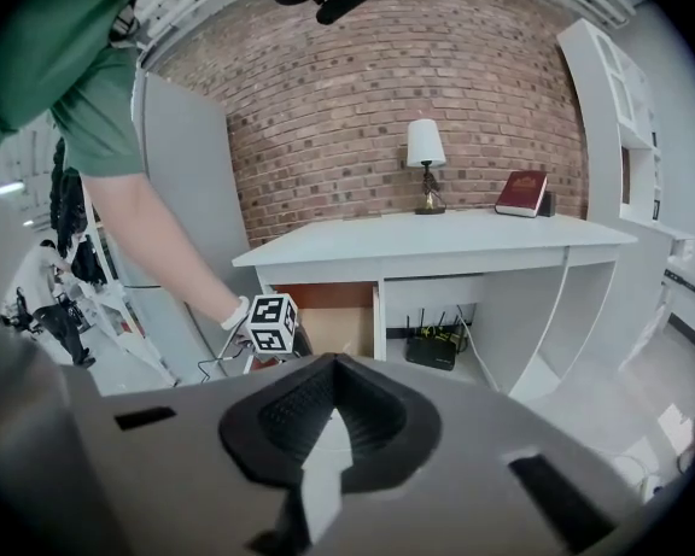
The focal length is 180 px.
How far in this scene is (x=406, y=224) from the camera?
554 mm

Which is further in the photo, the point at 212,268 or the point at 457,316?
the point at 457,316

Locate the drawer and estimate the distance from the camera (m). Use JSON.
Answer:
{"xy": [334, 312], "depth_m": 0.548}

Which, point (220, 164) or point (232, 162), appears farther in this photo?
point (232, 162)

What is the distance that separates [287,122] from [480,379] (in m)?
1.599

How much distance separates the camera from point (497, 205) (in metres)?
0.553

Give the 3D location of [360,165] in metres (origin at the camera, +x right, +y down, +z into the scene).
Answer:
(0.066, -0.534, 0.779)

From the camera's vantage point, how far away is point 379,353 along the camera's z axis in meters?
0.355

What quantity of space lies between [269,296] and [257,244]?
0.855m

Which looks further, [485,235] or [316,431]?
[485,235]

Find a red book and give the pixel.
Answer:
(519, 191)

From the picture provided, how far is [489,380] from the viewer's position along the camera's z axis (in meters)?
0.676

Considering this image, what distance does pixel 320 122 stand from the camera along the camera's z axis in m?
0.702

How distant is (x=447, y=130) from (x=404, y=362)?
1.186 m

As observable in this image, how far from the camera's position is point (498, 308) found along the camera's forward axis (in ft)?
2.192

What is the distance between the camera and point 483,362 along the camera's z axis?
75.2 cm

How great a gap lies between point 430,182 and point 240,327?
2.696ft

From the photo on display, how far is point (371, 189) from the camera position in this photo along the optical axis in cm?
82.4

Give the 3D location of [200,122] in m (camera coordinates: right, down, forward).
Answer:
(-0.659, -0.696, 0.506)

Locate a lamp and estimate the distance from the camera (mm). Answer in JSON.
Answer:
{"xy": [425, 154], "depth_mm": 581}
